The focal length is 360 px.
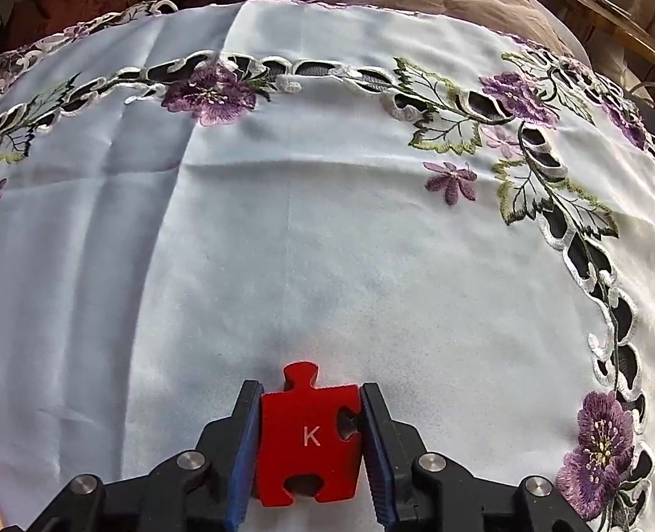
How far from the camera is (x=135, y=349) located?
4.66 inches

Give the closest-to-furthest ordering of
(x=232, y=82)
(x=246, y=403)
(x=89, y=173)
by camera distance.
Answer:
(x=246, y=403) < (x=89, y=173) < (x=232, y=82)

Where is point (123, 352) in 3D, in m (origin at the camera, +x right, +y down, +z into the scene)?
(-0.077, 0.031, 0.117)

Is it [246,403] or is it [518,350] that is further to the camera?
[518,350]

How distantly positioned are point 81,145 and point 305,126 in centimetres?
12.8

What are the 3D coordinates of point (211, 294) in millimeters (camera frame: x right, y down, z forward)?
(-44, 10, 132)

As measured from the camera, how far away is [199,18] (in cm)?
23.6

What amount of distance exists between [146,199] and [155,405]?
0.092m

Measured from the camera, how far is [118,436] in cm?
10.2

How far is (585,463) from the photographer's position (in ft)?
0.355

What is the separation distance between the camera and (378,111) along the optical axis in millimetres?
188

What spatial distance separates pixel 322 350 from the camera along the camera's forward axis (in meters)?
0.127

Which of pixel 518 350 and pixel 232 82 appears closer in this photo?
pixel 518 350

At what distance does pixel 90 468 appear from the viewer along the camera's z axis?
94mm

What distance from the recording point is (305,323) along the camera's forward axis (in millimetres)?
131

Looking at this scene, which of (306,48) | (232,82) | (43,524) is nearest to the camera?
(43,524)

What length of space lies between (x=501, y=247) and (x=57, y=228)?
0.212 meters

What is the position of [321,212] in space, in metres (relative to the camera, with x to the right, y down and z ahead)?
(-0.003, -0.023, 0.153)

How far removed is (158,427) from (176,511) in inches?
2.34

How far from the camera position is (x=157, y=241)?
14.0 cm

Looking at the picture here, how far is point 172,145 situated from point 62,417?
0.452ft

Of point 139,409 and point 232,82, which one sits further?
point 232,82

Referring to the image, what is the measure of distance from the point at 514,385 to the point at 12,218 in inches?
10.10
